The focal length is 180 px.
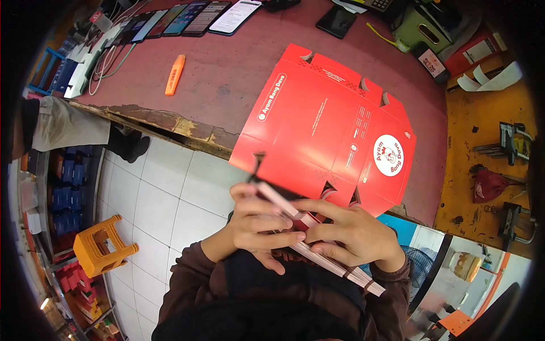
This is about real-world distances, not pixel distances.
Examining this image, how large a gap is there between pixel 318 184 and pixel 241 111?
0.19m

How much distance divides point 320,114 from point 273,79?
10.8cm

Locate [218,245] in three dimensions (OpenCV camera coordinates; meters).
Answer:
(-0.104, 0.120, 0.290)

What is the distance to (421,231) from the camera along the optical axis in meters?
1.15

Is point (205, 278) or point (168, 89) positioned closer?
point (205, 278)

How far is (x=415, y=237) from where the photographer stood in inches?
45.10

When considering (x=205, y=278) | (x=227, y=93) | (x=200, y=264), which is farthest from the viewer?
(x=227, y=93)

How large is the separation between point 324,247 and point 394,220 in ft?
3.75

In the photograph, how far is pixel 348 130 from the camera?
29.4cm

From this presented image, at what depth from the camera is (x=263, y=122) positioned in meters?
0.29

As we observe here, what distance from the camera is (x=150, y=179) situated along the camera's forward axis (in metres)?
1.04

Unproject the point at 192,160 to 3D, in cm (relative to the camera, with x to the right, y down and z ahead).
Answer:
(-55.5, -12.7, 106.5)

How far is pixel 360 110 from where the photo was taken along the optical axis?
29.5 centimetres

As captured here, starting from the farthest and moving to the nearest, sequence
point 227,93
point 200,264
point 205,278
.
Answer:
point 227,93, point 200,264, point 205,278

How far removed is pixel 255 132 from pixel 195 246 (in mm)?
245

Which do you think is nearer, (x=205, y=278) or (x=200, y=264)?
(x=205, y=278)

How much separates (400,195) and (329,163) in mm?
180

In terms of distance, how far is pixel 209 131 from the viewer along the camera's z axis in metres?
0.30

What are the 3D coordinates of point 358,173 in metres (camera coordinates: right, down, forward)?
(0.150, -0.011, 0.294)

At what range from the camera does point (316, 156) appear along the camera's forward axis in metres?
0.29

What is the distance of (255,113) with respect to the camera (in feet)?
0.93

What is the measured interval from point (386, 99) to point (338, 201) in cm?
25.6
